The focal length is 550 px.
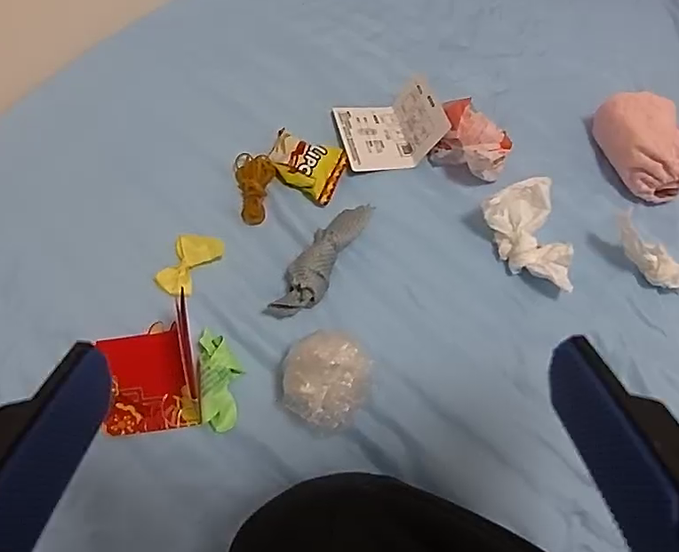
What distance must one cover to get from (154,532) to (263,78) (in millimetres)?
494

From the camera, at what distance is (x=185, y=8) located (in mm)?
666

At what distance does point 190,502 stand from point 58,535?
0.406 feet

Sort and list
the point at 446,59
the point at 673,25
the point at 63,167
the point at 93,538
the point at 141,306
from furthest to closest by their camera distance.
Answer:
1. the point at 673,25
2. the point at 446,59
3. the point at 63,167
4. the point at 141,306
5. the point at 93,538

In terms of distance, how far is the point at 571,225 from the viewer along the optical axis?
0.52 metres

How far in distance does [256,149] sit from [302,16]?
23.5cm

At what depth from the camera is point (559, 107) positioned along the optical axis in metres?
0.60

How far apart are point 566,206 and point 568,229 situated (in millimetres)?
29

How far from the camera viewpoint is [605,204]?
0.54 m

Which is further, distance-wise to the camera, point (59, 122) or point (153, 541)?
point (59, 122)

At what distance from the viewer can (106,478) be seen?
404 mm

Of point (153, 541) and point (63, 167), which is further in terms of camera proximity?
point (63, 167)

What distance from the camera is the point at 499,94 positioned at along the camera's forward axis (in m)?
0.60

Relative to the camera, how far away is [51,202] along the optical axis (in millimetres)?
520

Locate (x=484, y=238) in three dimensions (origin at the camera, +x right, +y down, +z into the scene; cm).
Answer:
(14.1, -3.4, 51.5)

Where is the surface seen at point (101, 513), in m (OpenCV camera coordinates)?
(-0.192, 0.203, 0.392)

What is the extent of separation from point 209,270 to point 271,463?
184 mm

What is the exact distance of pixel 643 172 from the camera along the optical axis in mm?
505

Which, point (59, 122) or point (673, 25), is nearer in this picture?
point (59, 122)

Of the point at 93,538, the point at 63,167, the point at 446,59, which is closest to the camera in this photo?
the point at 93,538

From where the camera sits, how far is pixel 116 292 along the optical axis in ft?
1.57

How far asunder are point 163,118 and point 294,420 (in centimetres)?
36.3

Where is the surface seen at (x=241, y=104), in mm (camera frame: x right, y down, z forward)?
(-111, -191, 585)
